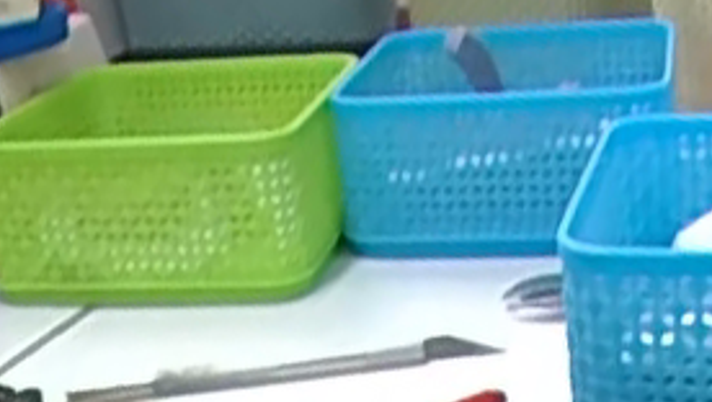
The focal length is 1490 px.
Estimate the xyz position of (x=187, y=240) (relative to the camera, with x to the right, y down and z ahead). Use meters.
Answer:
(-0.061, 0.014, 0.540)

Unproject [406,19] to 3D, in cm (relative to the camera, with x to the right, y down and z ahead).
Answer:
(2.9, -10.4, 84.8)

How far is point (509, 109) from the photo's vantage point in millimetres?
547

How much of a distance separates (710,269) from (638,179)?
13.1 cm

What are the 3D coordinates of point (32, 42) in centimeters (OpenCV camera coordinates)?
(-13.5, -6.6, 61.7)

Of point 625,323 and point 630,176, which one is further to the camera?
point 630,176

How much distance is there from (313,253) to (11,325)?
0.393ft

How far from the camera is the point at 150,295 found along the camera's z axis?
1.802ft

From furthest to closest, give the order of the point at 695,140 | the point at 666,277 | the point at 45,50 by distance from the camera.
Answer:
1. the point at 45,50
2. the point at 695,140
3. the point at 666,277

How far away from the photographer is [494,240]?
560mm

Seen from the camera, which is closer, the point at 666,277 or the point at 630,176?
the point at 666,277

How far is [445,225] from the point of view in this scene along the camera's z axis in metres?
0.56

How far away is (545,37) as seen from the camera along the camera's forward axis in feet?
2.12

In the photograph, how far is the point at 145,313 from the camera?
550mm

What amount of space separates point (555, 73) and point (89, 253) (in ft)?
0.73

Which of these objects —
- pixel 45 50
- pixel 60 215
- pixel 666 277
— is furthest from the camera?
pixel 45 50

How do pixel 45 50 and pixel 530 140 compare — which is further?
pixel 45 50

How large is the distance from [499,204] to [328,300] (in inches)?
2.88

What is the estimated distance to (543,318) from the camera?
19.82 inches

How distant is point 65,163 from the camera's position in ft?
1.77

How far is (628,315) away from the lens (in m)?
0.39

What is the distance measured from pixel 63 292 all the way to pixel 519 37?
9.04 inches
